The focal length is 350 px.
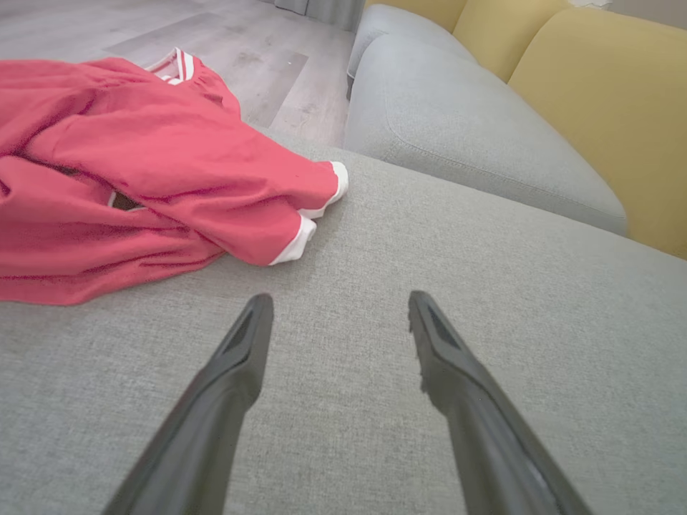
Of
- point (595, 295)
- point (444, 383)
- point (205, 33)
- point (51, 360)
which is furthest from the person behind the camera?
point (205, 33)

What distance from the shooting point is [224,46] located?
184.7 cm

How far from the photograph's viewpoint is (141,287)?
19.4 centimetres

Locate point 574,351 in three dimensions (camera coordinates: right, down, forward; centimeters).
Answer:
(17.1, 7.0, 25.4)

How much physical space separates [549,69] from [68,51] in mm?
1756

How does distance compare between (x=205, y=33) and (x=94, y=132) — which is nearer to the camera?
(x=94, y=132)

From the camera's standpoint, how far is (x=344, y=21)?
3.234 metres

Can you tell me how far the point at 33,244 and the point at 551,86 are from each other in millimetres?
1462

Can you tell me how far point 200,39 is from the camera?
1809mm

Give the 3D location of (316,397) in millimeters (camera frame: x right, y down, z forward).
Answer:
(-14, 73, 179)

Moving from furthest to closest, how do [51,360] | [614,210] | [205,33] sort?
[205,33] → [614,210] → [51,360]

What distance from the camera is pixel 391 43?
4.105 feet

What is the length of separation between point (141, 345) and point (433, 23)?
2675 mm

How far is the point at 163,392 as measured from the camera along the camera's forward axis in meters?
0.160

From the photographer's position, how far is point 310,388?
18.1 cm

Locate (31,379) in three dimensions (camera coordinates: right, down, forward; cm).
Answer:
(-14.1, 5.5, 14.8)

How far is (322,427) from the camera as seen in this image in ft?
0.555

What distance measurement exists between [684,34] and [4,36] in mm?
2135

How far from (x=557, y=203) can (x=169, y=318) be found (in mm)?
708

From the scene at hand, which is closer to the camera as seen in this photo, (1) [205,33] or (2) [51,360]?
(2) [51,360]

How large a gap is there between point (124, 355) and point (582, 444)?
10.35 inches

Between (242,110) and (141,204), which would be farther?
(242,110)

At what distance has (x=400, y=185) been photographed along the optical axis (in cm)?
38.2
